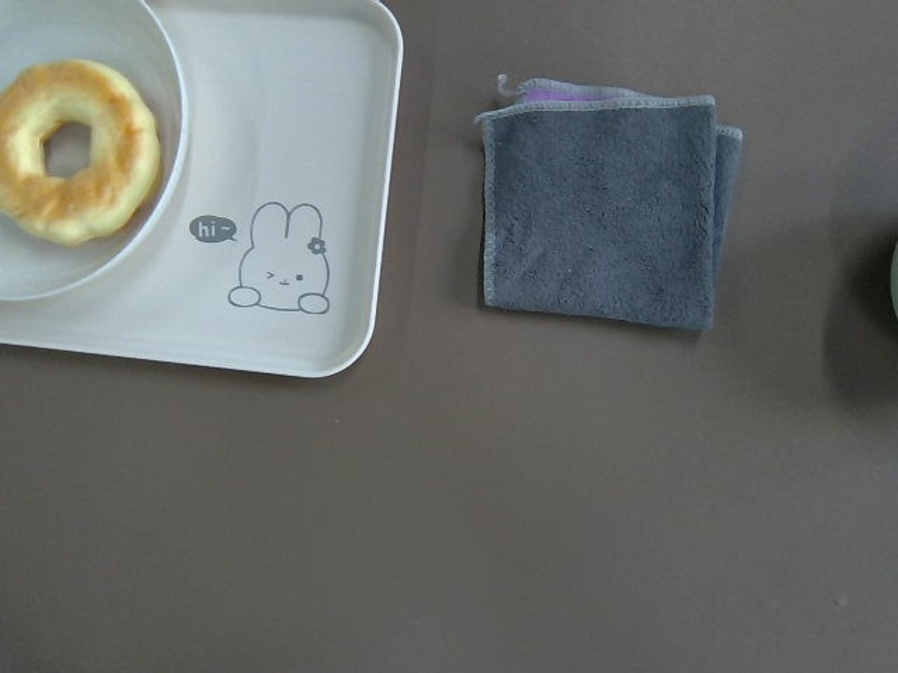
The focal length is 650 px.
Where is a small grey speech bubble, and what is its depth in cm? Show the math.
Pixel: (215, 226)
Edge pixels: (190, 229), (236, 229)
Apparent span = 236 − 190 = 46 px
True span ≈ 2.8 cm
Depth = focal length × true span ÷ apparent span = 650 × 2.8 ÷ 46 = 39.6 cm
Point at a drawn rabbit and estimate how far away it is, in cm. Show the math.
Pixel: (286, 260)
Edge pixels: (278, 310), (283, 205)
Apparent span = √((283 − 278)² + (310 − 205)²) = 105 px
True span ≈ 6.1 cm
Depth = focal length × true span ÷ apparent span = 650 × 6.1 ÷ 105 = 37.8 cm
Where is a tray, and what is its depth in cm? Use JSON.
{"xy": [302, 97], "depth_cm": 37.7}
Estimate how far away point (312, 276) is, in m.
0.37
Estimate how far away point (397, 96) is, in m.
0.37
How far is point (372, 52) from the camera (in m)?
0.37
